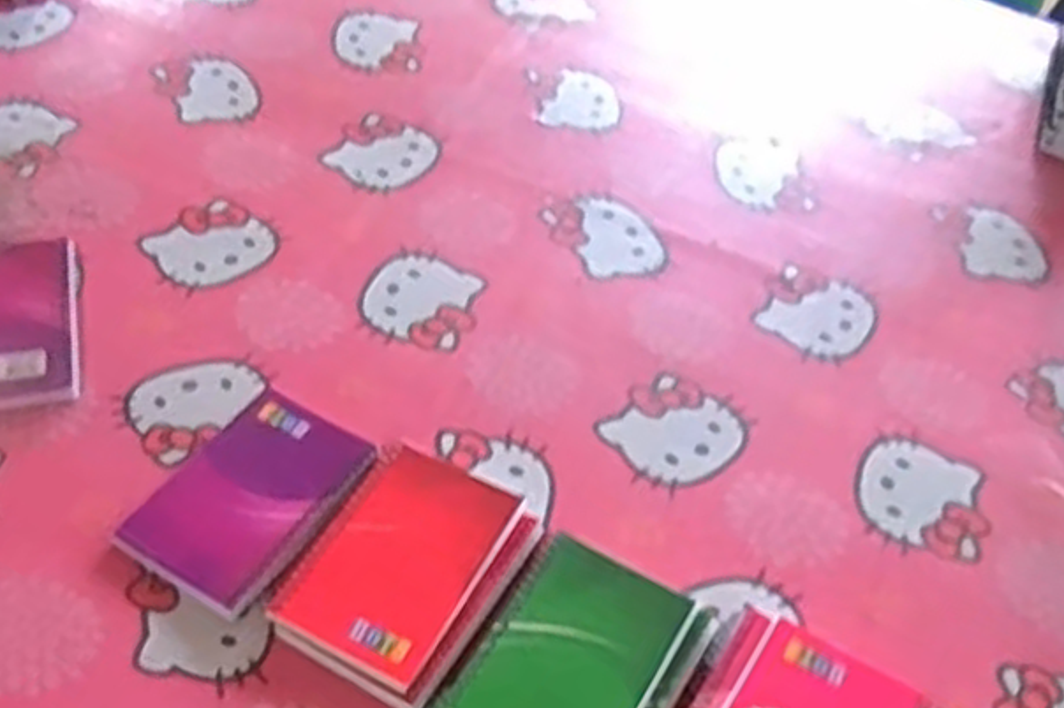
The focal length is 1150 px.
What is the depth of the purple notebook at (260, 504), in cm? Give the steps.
Endpoints: (322, 418), (169, 582)
Real size ≈ 12.1 cm
Apparent size = √((322 - 169)² + (582 - 418)²) = 224 px
Distance from the camera = focal length × real size / apparent size = 1150 × 12.1 / 224 = 62.1 cm
